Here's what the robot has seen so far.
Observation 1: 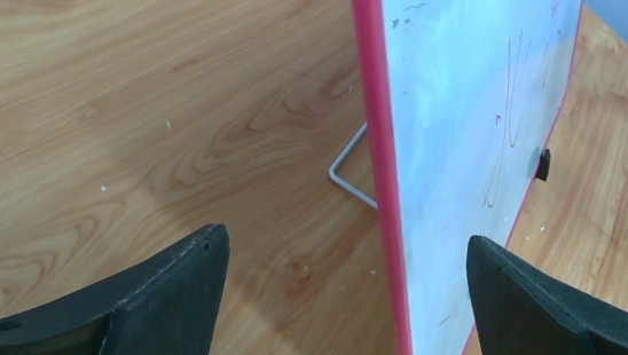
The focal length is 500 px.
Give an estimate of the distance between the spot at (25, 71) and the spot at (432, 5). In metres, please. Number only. 0.282
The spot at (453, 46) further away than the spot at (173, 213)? No.
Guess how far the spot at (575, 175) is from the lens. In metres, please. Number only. 0.502
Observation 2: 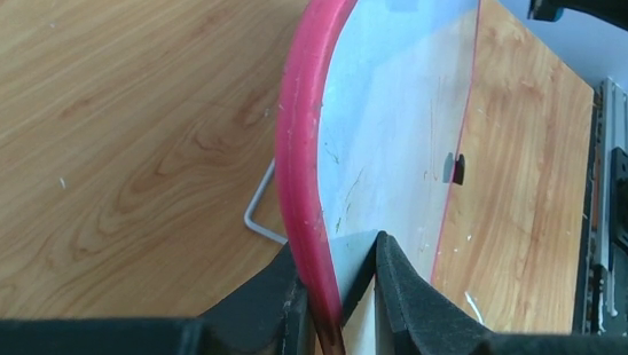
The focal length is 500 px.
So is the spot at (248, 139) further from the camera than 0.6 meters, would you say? No.
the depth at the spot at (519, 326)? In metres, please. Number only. 0.424
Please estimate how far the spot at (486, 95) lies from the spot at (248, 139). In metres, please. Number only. 0.346
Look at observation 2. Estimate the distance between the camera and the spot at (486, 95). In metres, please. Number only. 0.598
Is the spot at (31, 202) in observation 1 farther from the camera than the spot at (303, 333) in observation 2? Yes.
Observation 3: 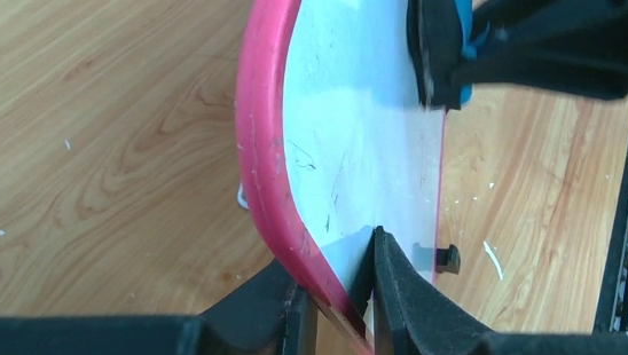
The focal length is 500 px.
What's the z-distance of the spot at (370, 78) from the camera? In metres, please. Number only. 0.142
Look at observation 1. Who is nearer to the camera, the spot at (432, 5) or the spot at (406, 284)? spot at (432, 5)
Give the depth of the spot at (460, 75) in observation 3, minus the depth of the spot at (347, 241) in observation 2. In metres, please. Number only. 0.110
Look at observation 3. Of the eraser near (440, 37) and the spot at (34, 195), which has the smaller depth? eraser near (440, 37)
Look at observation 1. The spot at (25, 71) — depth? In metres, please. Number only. 0.320
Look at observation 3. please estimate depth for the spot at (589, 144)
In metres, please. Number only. 0.511
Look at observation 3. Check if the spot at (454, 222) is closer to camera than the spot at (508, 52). No.
